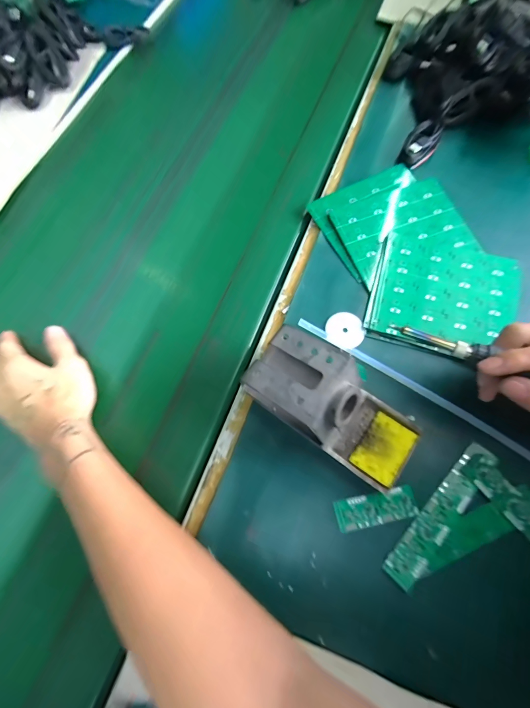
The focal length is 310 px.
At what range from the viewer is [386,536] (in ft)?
0.92

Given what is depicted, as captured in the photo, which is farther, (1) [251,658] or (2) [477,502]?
(2) [477,502]

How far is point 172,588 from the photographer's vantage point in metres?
0.20

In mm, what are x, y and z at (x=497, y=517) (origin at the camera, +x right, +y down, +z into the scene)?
(208, 145, 279)

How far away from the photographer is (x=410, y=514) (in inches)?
11.10

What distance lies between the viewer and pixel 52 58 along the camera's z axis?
460mm

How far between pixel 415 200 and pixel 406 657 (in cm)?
46.1

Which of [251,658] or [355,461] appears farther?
[355,461]

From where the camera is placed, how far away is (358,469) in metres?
0.28

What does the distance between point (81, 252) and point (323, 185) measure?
1.221ft

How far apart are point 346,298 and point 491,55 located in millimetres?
405

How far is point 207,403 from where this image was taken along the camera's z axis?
1.172 ft

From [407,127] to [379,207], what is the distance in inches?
6.62

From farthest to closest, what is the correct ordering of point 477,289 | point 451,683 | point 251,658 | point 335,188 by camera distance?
1. point 335,188
2. point 477,289
3. point 451,683
4. point 251,658

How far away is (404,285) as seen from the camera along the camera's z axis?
34.7cm

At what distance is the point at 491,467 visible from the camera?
290 mm

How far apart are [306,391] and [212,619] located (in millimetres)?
157

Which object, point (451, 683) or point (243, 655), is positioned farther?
point (451, 683)

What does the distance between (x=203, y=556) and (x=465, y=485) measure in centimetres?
23.9

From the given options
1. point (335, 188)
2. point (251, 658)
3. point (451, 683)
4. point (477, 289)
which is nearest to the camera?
point (251, 658)

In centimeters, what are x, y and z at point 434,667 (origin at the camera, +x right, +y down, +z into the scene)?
(13.5, 24.9, 24.9)

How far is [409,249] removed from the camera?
0.36m

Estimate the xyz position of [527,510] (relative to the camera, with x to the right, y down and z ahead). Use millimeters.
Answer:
(235, 139, 280)
